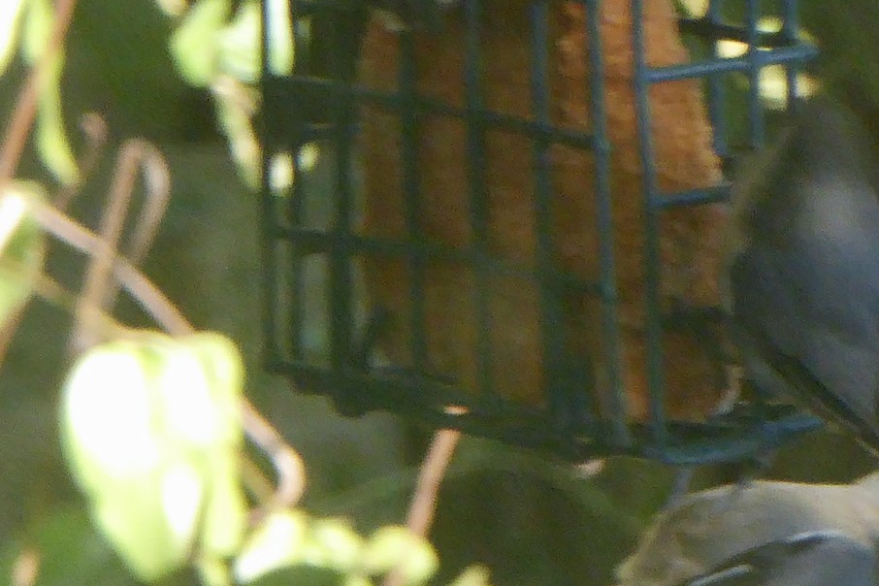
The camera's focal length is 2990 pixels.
depth of the green leaf at <48, 84>
Roughly 70.5 centimeters.
Depth-wise, which is further back, the nuthatch on cage bottom at <784, 562> or the twig at <182, 326>?
Probably the twig.
What's the straight distance from the pygmy nuthatch at <833, 293> over to the thin branch at <115, 224>?
Close to 26.6 centimeters.
Which of the thin branch at <115, 224> and the orange suet block at <565, 160> is at the front, depth-wise?
Looks like the orange suet block.
